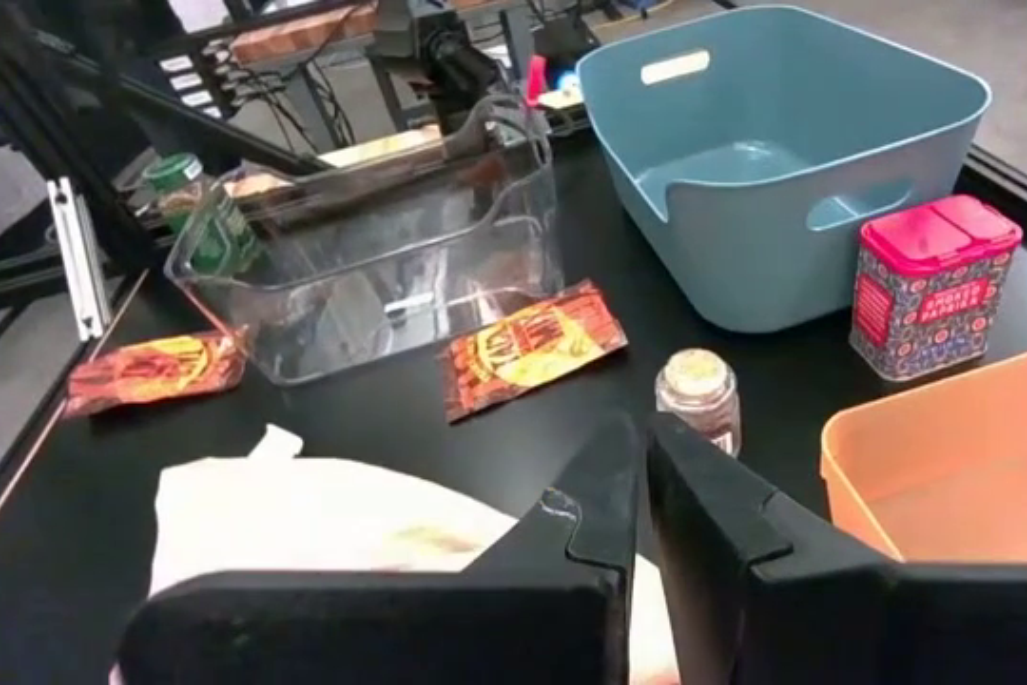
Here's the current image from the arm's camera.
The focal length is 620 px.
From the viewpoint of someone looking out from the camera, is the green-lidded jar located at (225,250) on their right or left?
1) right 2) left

2

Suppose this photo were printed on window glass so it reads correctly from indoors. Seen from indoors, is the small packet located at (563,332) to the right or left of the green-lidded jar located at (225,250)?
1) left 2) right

2

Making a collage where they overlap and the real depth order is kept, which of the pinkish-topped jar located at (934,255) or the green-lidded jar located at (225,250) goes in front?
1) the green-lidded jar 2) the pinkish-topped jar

2

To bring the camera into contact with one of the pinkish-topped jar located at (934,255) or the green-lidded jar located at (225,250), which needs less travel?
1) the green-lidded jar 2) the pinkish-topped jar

2

